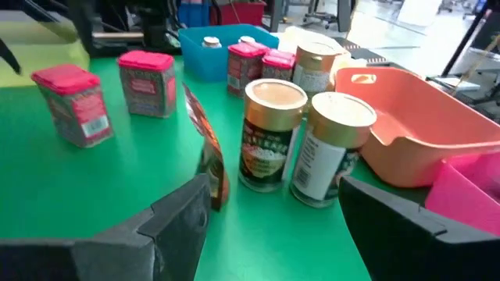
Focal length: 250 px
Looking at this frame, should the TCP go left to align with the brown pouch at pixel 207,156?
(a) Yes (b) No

(a) Yes

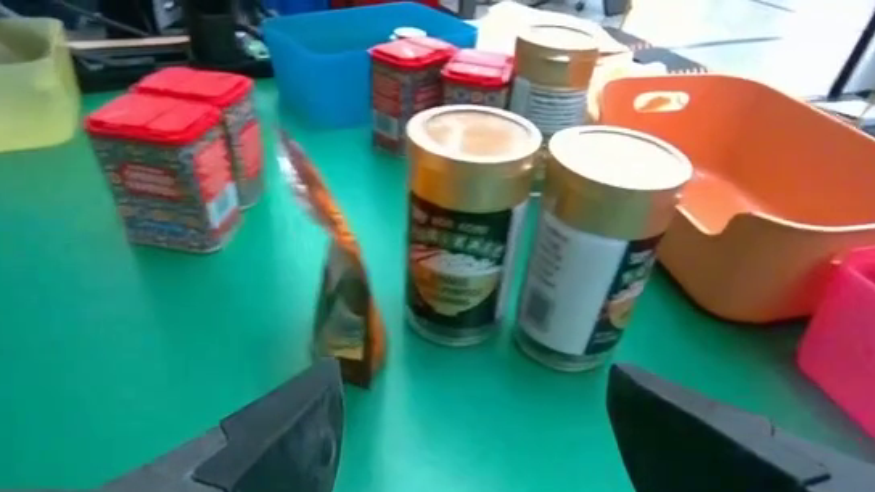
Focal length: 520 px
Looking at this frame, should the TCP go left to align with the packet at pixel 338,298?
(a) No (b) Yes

(b) Yes

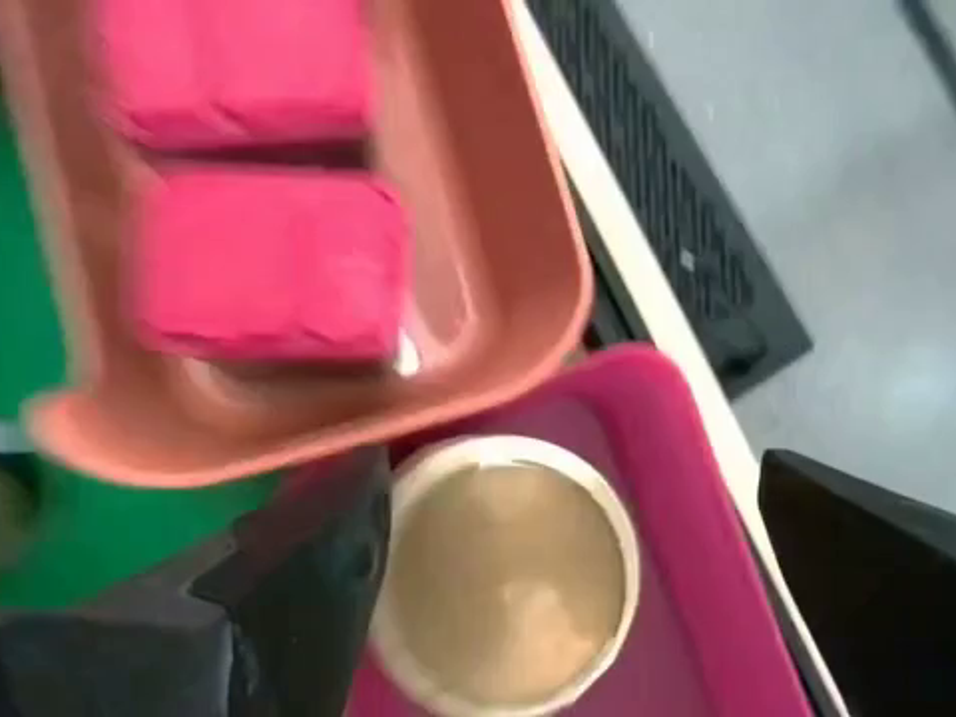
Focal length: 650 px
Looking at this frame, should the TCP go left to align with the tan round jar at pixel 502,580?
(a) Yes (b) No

(a) Yes

